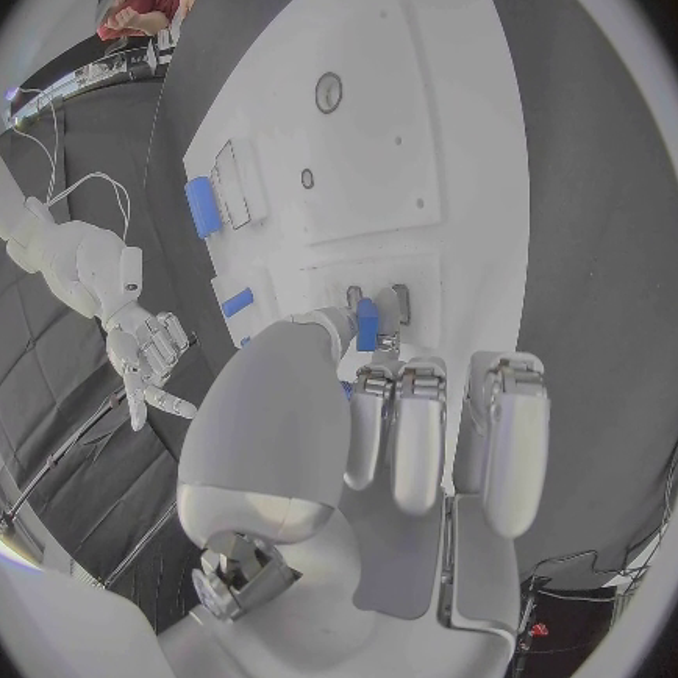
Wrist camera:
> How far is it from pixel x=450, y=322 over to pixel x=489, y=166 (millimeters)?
Looks like 76 mm.
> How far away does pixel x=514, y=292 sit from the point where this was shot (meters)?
The camera is 0.091 m from pixel x=514, y=292.
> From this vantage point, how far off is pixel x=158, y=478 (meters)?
Around 0.764 m.
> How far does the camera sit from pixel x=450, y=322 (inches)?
I'd say 4.8 in.
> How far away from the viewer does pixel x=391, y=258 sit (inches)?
Maybe 5.0 in.
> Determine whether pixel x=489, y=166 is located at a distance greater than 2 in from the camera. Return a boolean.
true
